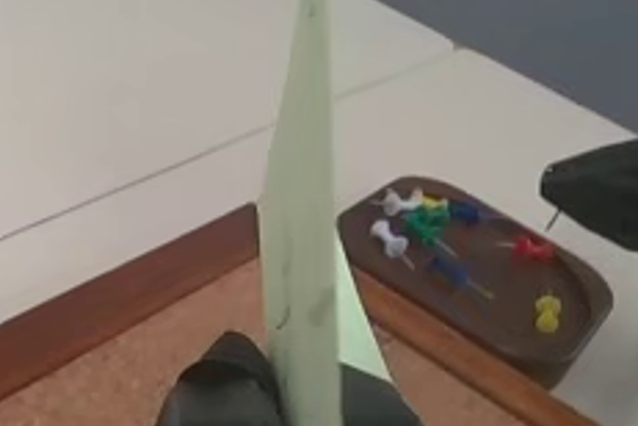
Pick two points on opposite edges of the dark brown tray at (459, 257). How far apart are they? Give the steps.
Physical span ≈ 8.7 cm
Opposite edges: (365, 199), (587, 338)
Span in the image = sqrt((587 - 365)^2 + (338 - 199)^2) = 262 px
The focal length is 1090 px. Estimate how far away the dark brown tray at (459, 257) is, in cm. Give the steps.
Depth = focal length * physical span / span in the image = 1090 * 8.7 / 262 = 36.2 cm
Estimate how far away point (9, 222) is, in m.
0.320
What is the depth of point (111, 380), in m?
0.255
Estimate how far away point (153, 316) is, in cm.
28.1
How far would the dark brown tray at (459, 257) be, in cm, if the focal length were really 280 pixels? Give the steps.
Depth = focal length * physical span / span in the image = 280 * 8.7 / 262 = 9.3 cm
